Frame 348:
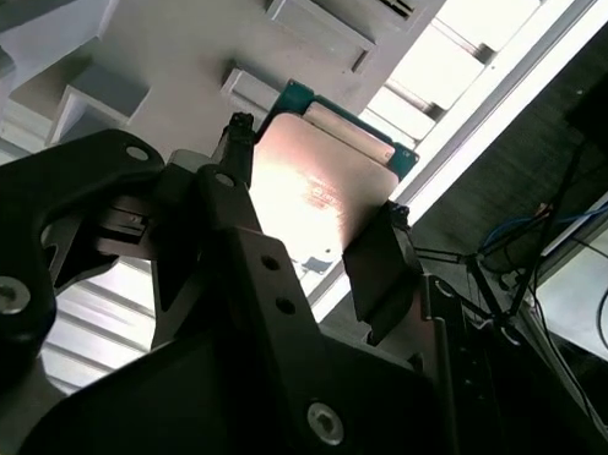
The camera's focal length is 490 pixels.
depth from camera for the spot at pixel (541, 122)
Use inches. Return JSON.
{"estimate_in": 47.8}
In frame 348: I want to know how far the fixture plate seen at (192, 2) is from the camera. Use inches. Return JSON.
{"estimate_in": 9.5}
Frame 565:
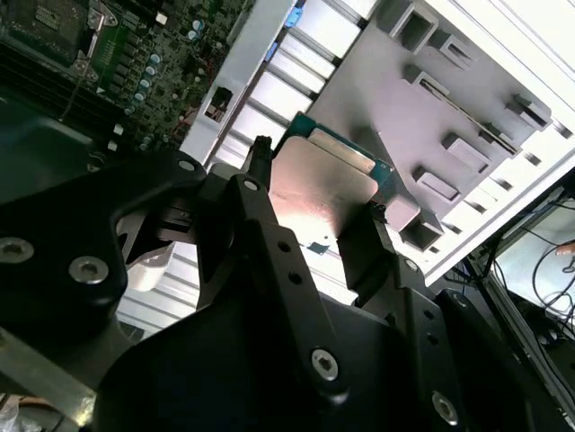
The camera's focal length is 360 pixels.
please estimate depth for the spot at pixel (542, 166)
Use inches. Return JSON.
{"estimate_in": 16.2}
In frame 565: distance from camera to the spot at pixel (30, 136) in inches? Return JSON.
{"estimate_in": 12.8}
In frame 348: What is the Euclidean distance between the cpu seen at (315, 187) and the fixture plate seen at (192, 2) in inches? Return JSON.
{"estimate_in": 6.1}
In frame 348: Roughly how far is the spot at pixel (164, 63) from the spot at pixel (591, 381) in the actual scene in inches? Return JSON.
{"estimate_in": 72.8}
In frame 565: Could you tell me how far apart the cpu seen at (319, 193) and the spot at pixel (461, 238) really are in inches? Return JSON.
{"estimate_in": 15.7}
